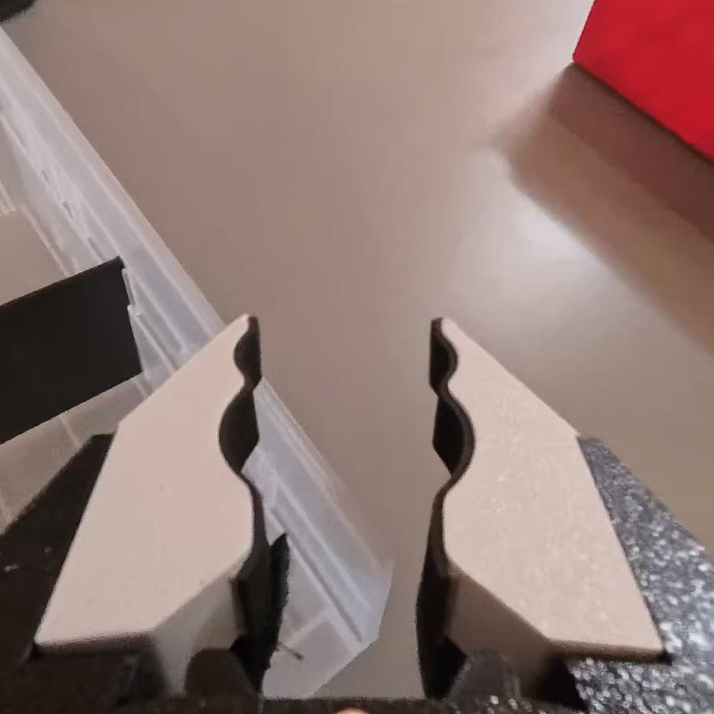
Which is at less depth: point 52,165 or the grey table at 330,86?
point 52,165
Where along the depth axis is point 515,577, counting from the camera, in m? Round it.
0.07 m
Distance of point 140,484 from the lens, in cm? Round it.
8 cm
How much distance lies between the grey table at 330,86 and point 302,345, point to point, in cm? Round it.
22 cm
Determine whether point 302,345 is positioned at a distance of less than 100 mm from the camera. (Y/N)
N
